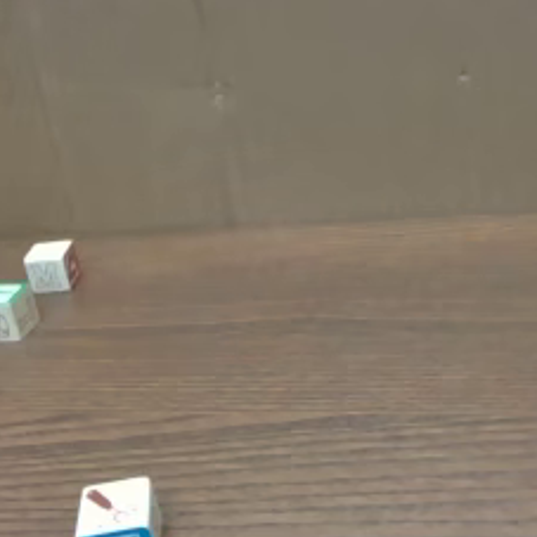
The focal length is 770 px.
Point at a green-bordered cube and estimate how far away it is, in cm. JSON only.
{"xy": [3, 308], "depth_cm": 51.7}
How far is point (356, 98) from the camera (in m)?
0.593
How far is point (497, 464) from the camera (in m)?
0.360
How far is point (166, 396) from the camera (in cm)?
44.4
